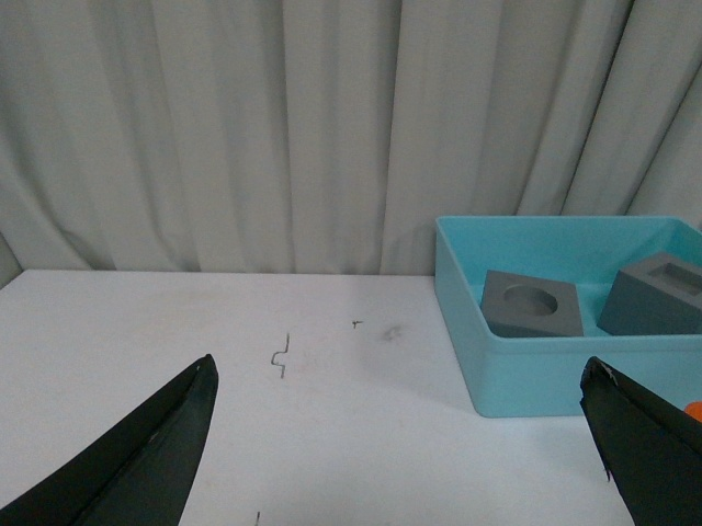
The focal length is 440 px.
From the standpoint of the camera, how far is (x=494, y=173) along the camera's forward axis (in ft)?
1.772

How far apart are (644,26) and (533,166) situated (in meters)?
0.165

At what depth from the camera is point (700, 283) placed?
0.472m

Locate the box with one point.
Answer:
(527, 378)

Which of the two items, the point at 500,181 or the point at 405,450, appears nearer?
the point at 405,450

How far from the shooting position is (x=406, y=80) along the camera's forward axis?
0.458 m

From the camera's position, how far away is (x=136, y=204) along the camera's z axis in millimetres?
552

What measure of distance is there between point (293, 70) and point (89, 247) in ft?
1.288

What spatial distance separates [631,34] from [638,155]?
0.454ft

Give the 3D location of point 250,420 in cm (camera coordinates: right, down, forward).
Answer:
(-9.4, 14.2, 40.9)

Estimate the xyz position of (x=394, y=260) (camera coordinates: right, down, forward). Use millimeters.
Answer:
(60, -13, 605)

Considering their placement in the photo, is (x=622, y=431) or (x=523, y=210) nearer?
(x=622, y=431)

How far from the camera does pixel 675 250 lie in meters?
0.561

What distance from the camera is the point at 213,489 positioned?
0.350m

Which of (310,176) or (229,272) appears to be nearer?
(310,176)

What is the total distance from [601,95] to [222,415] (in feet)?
1.727

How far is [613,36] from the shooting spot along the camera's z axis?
1.481 ft

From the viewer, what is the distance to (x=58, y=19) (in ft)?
1.412
